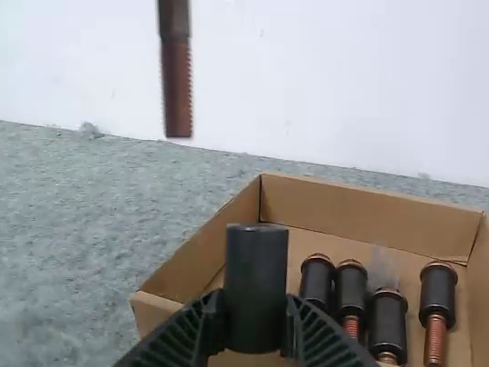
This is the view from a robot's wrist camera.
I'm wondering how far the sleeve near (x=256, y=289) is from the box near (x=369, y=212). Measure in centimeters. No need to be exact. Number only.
18
